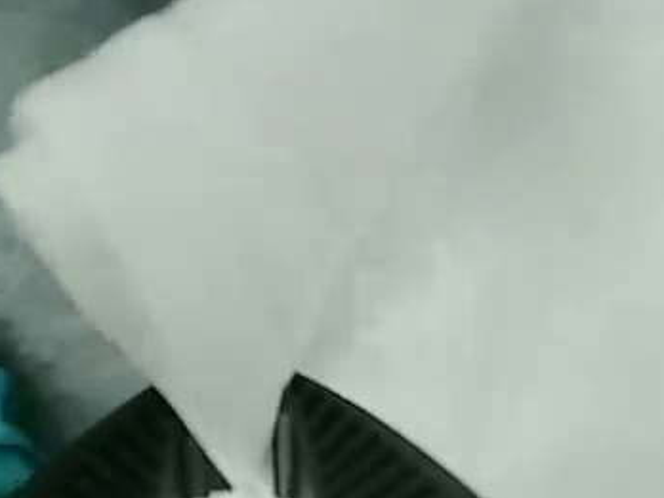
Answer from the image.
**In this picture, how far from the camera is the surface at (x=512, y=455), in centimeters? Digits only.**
15.8

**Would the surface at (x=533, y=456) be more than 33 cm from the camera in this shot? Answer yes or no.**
No

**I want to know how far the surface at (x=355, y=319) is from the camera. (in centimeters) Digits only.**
14.2

